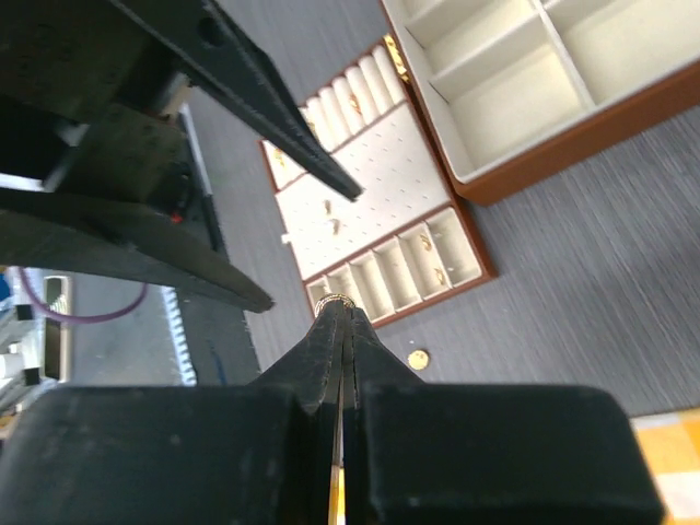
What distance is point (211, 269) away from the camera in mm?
178

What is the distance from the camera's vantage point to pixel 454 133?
0.308 metres

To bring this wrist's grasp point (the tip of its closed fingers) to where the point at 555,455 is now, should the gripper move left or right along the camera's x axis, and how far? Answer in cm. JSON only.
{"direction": "right", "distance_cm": 1.7}

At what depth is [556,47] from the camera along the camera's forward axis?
0.261m

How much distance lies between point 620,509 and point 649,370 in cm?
28.1

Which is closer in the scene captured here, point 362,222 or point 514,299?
point 514,299

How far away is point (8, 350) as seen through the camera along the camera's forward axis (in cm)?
83.1

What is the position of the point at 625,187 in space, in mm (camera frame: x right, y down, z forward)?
(171, -47, 266)

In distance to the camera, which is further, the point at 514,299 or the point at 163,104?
the point at 514,299

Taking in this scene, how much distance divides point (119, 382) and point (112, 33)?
0.570 m

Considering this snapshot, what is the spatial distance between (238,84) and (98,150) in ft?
0.200

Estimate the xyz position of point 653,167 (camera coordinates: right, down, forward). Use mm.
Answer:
(184, -57, 258)

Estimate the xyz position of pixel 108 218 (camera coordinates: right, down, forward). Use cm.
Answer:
(-9.1, -1.6, 15.9)

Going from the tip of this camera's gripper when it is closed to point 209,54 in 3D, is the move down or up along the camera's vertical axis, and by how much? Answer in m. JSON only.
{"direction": "up", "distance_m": 0.081}

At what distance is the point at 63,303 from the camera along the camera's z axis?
0.677 metres

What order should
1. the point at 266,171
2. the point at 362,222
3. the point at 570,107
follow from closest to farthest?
the point at 570,107 < the point at 362,222 < the point at 266,171

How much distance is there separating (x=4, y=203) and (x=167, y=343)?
17.19 inches

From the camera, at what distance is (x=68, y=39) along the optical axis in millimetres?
118

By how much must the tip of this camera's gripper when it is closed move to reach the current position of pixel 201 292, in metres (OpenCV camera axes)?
(-0.056, -0.006, 0.018)

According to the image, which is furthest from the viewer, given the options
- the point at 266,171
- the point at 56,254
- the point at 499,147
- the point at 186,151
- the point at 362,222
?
the point at 186,151

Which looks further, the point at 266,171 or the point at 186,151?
the point at 186,151

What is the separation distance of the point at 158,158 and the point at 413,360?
23.4 centimetres

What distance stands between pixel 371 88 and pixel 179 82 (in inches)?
8.21

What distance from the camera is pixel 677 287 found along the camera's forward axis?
24.9 cm

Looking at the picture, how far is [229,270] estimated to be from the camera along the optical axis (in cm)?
18.8

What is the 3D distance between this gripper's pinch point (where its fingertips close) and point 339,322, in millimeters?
29

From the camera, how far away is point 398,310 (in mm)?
327
